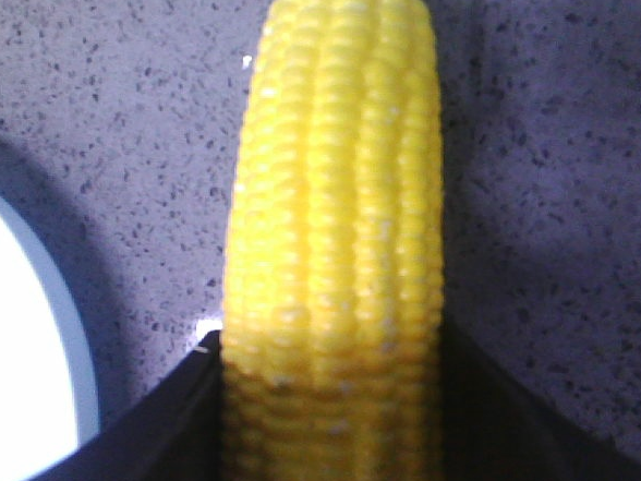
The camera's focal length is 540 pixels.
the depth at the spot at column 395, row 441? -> Roughly 9.1 centimetres from the viewpoint.
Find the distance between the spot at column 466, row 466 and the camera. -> 6.7 centimetres or so.
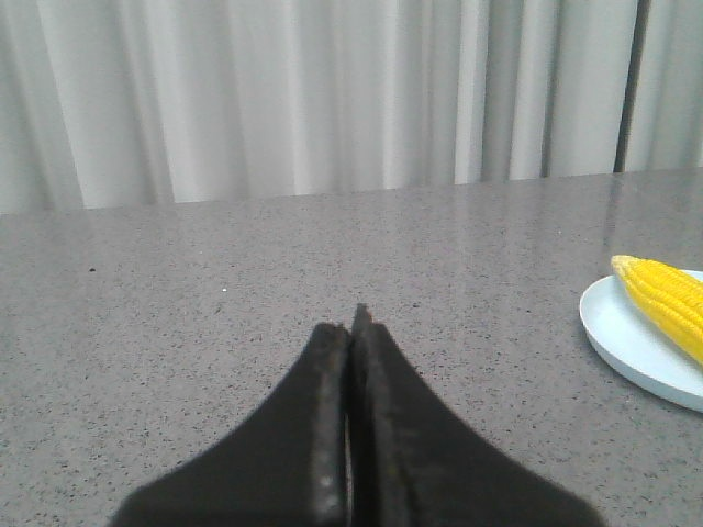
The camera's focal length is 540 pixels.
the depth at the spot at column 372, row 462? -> Roughly 8.0 centimetres from the viewpoint.
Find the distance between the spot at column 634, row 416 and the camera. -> 35.0 centimetres or so.
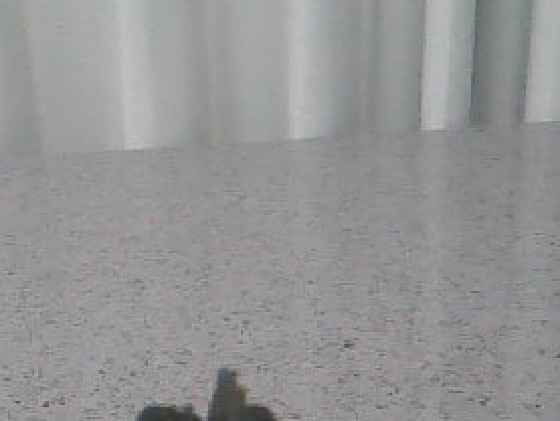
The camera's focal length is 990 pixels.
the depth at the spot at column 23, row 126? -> Roughly 78.5 centimetres from the viewpoint.
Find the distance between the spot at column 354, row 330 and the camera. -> 49.6 centimetres or so.
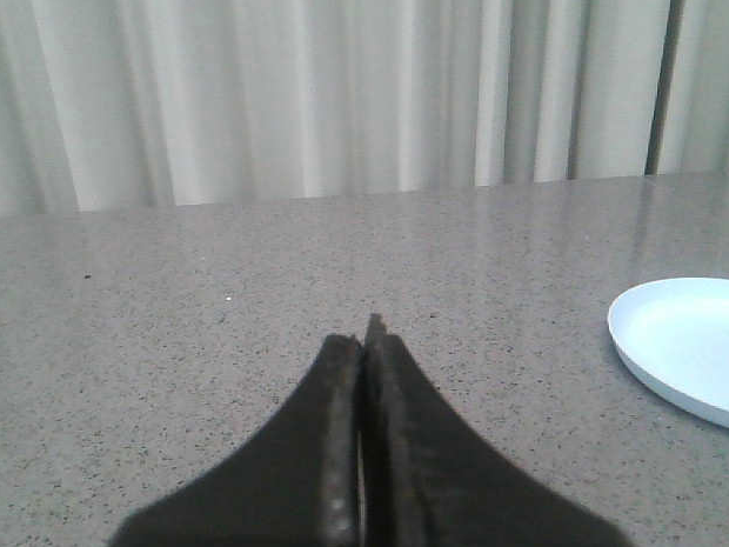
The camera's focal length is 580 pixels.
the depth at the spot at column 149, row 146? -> Roughly 76.0 centimetres from the viewpoint.
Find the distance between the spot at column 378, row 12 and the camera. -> 69.8 centimetres or so.
